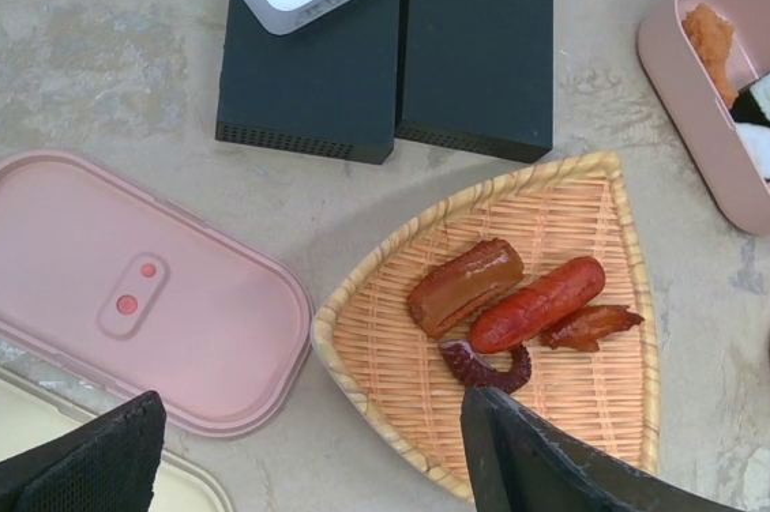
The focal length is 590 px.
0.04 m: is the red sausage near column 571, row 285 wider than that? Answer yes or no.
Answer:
no
